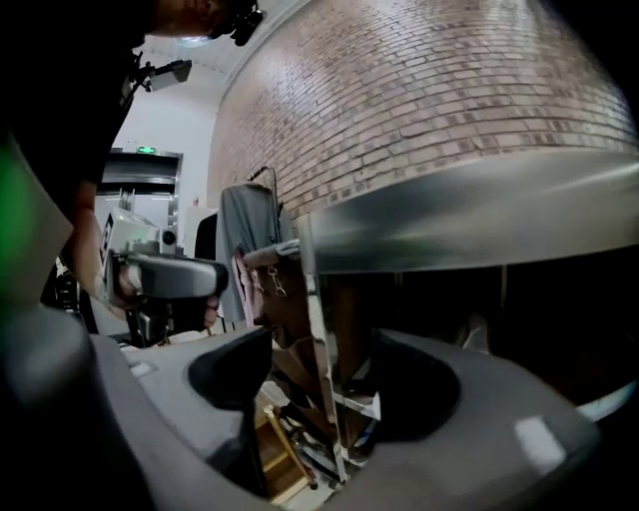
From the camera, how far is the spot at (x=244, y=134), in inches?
It's about 51.9 in away.
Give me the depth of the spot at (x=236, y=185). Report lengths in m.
0.563 m.
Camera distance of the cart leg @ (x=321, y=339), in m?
0.198 m, roughly.
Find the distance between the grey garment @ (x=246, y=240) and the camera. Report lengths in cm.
58.8 cm or so.
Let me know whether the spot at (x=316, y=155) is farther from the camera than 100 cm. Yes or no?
no
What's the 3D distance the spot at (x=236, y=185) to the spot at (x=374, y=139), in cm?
My estimate is 63.5 cm.
